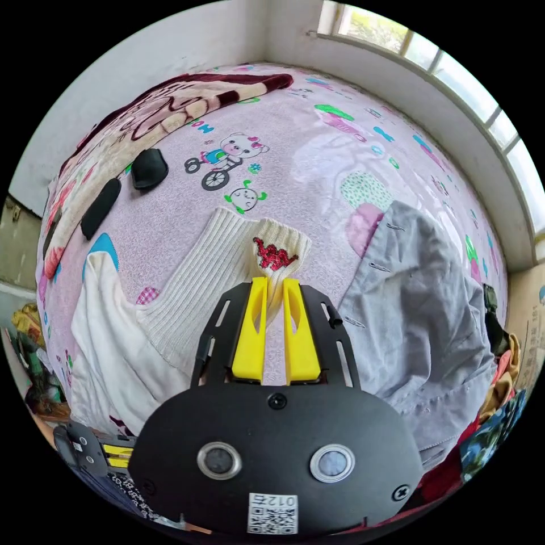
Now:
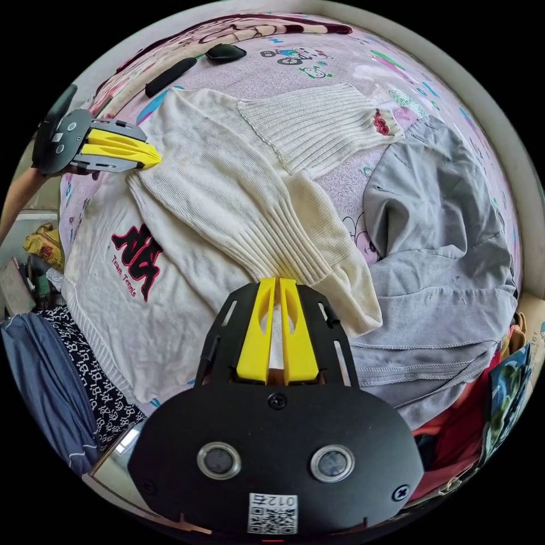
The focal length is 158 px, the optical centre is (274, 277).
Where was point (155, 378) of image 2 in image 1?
out of view
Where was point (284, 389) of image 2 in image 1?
on the gripper
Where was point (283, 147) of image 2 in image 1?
hidden
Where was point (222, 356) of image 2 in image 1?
on the gripper
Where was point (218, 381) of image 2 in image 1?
on the gripper
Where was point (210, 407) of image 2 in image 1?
on the gripper
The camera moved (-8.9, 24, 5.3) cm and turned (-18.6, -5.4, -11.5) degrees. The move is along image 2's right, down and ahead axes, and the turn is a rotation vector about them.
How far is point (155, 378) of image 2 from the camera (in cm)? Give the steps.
Match in image 1: out of view, so can't triangulate
Estimated depth: about 25.8 cm
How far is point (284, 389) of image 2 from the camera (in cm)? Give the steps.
Match in image 1: it moves with the camera, so can't triangulate
Estimated depth: about 4.8 cm
